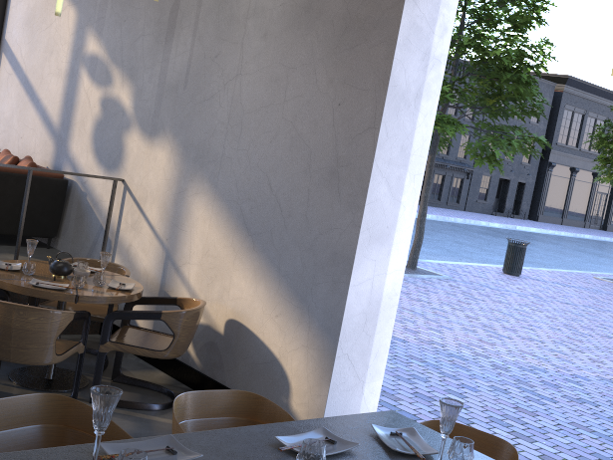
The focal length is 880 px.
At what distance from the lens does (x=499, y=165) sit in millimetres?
15245

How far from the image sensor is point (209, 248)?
22.6 feet

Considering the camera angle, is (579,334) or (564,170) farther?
(564,170)

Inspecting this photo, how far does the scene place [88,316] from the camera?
6022 mm

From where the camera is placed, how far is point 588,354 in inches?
452

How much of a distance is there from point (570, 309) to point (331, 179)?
10.8 meters

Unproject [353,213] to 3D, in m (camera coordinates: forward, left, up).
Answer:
(5.73, -0.31, 0.11)

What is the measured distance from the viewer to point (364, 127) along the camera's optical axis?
18.8ft

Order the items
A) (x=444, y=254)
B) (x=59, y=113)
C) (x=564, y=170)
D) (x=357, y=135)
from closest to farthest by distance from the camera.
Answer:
(x=357, y=135), (x=59, y=113), (x=444, y=254), (x=564, y=170)

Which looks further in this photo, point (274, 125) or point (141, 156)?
point (141, 156)

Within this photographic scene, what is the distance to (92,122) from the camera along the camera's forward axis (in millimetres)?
8444

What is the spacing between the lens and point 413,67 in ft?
18.7

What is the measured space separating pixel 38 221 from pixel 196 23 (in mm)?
2606

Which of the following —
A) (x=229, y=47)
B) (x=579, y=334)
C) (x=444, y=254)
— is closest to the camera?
(x=229, y=47)

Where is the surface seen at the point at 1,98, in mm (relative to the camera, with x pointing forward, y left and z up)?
(10030, 3343, 1457)

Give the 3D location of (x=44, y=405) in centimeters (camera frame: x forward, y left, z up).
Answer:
(310, 89, -60)

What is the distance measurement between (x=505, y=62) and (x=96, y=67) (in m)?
7.94

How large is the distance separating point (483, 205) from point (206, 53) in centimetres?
3804

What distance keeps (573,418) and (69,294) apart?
4819 millimetres

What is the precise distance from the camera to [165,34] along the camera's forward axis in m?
7.60

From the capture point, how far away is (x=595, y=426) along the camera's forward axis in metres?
8.03

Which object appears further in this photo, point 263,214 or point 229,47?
point 229,47

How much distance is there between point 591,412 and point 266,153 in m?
4.39
